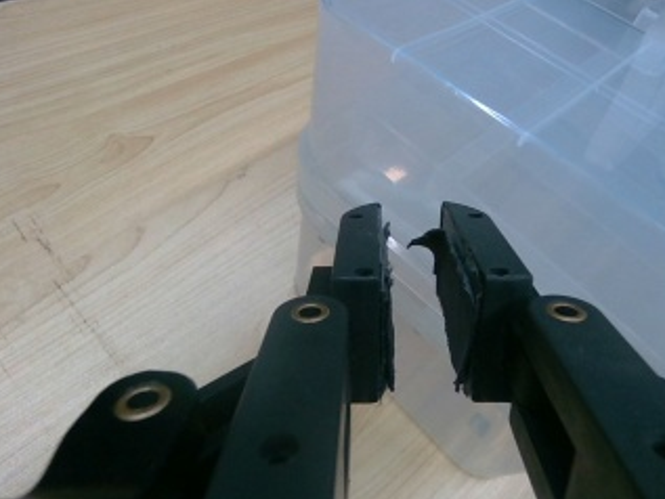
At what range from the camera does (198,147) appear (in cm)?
33.6

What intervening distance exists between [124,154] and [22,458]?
189mm

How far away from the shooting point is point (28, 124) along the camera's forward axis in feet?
1.066

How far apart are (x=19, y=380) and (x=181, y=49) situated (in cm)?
27.4

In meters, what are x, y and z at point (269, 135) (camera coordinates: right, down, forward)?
(-0.047, -0.087, 0.352)

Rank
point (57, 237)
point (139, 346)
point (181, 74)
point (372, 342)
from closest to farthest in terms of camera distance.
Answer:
point (372, 342)
point (139, 346)
point (57, 237)
point (181, 74)

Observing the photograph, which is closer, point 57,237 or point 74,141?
point 57,237

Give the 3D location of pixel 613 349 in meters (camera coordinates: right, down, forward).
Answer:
(0.041, 0.015, 0.063)

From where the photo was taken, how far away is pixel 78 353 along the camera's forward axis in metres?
0.253

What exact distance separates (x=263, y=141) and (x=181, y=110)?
65 millimetres

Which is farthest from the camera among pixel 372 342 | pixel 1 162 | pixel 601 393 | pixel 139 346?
pixel 1 162

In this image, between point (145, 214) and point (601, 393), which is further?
point (145, 214)

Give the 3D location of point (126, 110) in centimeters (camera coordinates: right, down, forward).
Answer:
(-14.7, -10.1, 34.4)

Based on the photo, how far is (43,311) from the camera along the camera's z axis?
0.859 feet

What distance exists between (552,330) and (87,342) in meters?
0.253

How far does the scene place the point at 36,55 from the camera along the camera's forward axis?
1.179 ft

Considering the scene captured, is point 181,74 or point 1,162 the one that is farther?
point 181,74

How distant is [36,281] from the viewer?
27.0 cm

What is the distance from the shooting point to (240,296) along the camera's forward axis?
281 mm

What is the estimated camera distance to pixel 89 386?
245mm

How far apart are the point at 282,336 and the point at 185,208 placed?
25.5 centimetres

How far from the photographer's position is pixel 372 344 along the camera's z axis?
8.4cm

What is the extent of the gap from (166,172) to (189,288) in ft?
0.294
